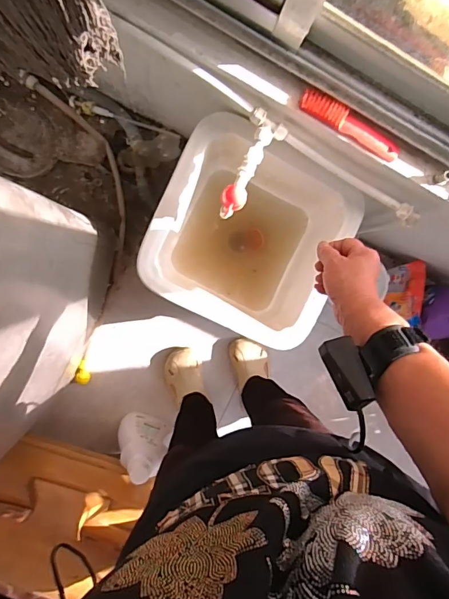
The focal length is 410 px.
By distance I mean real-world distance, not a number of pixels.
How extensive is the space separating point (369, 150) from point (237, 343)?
2.121ft

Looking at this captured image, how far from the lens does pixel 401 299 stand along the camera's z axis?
1.177 m

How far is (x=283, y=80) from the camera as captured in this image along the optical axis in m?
0.687

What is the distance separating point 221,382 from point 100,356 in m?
0.363

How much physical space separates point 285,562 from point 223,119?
0.761m

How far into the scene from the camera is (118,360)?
47.87 inches

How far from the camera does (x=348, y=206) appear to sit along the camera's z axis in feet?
2.766

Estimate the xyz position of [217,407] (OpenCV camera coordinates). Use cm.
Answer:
(-2.1, 32.7, 124.9)

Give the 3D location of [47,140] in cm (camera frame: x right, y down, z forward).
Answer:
(-48.0, -43.1, 114.1)

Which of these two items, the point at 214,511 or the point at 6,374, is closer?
the point at 214,511

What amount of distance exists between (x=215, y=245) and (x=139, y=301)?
31.7 cm

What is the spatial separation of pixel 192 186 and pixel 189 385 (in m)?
0.569

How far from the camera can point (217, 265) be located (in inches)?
41.05

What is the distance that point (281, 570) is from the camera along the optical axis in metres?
0.231

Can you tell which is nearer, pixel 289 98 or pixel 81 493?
pixel 289 98

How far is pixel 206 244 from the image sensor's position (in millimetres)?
1030

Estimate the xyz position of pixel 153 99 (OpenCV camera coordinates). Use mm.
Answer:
(-164, -466, 980)

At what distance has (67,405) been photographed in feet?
3.884

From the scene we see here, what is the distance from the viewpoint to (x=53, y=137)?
114.4cm

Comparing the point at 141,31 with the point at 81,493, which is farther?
the point at 81,493

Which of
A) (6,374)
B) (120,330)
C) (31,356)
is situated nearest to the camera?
(6,374)

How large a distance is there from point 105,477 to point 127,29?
92.9cm

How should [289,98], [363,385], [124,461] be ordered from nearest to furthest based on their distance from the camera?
[363,385] < [289,98] < [124,461]
